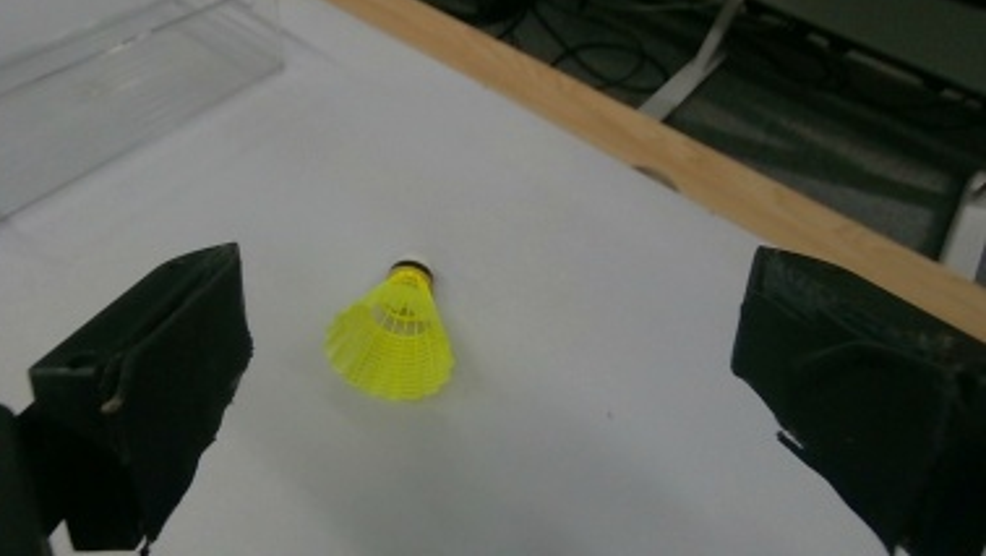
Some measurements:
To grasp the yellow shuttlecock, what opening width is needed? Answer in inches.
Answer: 2.2 in
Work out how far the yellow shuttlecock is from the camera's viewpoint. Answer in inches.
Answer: 11.9 in
